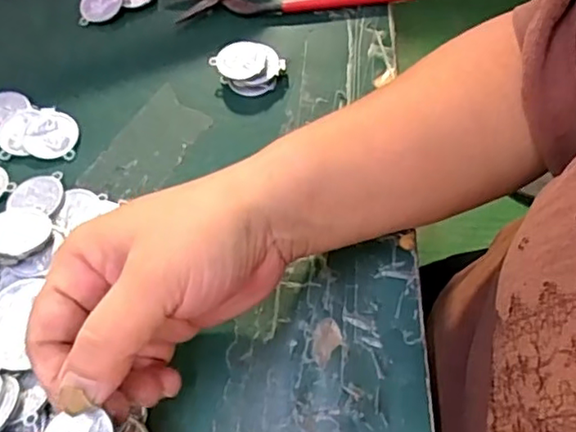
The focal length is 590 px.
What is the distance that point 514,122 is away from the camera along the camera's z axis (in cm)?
29.2

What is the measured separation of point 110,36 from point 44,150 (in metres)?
0.09

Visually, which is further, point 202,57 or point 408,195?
point 202,57

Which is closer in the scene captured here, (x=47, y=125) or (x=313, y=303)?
(x=313, y=303)

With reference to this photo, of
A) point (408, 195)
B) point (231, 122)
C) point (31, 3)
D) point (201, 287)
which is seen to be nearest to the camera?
point (201, 287)

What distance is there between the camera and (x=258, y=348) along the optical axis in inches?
11.68

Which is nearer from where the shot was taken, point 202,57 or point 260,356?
point 260,356

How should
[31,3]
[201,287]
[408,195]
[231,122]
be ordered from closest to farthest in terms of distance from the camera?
[201,287] < [408,195] < [231,122] < [31,3]

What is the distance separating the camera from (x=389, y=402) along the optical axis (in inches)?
10.89

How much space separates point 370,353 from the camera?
289 mm

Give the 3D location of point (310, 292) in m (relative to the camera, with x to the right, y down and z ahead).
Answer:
(0.013, 0.039, 0.305)

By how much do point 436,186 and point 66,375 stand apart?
0.569 ft

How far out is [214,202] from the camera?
23.8 cm

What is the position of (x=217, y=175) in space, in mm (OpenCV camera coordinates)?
(-28, -17, 251)

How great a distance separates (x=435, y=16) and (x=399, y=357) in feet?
4.22

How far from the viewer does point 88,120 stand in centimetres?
36.8

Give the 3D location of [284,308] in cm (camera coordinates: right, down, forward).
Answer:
(0.0, 4.6, 30.5)

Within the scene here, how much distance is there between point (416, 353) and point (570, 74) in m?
0.16

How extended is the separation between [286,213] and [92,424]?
10.4 centimetres

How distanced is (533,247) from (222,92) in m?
0.22

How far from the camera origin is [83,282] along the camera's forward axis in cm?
24.0

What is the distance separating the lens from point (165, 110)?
37.0 cm

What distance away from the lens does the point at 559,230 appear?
220 millimetres
